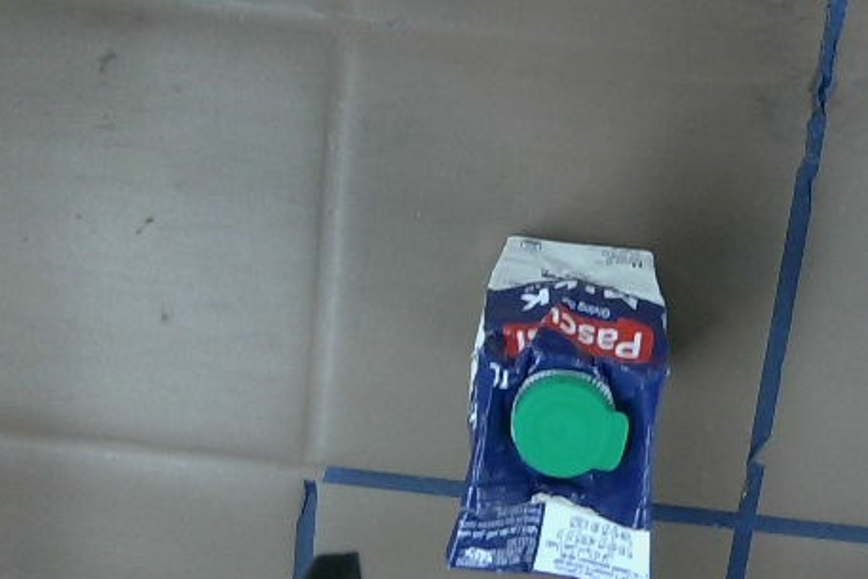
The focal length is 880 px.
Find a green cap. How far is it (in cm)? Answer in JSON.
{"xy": [566, 424], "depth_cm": 26.5}
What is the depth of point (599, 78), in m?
0.428
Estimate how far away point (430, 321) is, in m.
0.454
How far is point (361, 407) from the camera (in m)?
0.464
